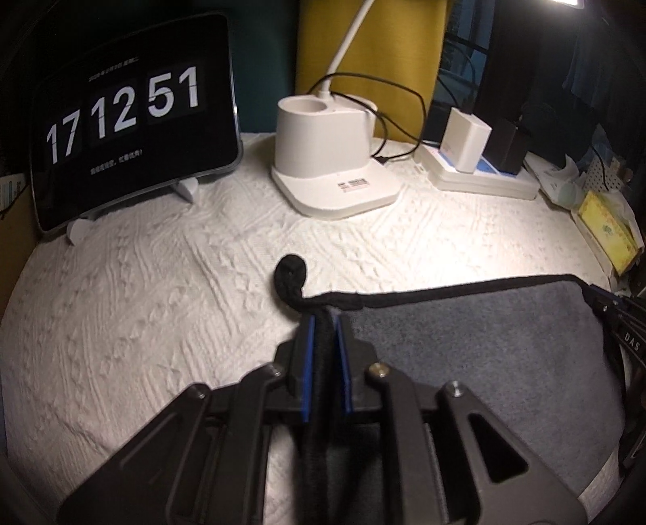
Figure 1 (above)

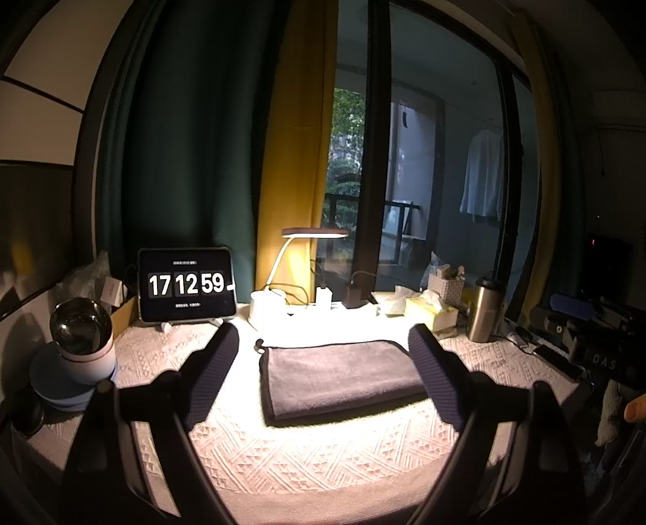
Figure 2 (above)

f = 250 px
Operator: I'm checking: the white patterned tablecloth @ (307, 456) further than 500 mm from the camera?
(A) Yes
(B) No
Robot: (B)
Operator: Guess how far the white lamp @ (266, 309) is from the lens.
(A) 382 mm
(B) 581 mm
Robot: (B)
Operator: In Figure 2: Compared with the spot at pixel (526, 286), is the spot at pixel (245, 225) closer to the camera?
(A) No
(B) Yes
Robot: (B)
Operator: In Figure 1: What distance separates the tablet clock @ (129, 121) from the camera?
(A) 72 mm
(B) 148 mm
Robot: (B)
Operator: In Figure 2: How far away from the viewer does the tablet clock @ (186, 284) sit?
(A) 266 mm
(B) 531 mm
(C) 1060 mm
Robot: (B)
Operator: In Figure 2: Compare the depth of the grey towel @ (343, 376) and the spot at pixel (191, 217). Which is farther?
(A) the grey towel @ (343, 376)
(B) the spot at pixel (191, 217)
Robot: (B)
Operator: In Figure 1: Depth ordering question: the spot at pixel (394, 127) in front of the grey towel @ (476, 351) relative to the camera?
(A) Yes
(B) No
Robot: (B)
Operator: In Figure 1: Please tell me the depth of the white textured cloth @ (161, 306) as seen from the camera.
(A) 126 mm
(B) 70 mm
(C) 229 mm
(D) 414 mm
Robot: (A)
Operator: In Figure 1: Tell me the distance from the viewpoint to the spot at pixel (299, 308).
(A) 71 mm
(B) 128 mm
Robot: (B)
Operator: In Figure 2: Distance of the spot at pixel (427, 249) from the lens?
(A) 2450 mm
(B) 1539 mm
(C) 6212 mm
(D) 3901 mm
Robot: (A)
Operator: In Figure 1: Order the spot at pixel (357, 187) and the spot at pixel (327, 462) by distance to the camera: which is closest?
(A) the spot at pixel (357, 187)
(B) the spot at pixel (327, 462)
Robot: (B)
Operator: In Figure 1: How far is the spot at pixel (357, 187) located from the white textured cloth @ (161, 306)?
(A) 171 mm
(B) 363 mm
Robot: (A)
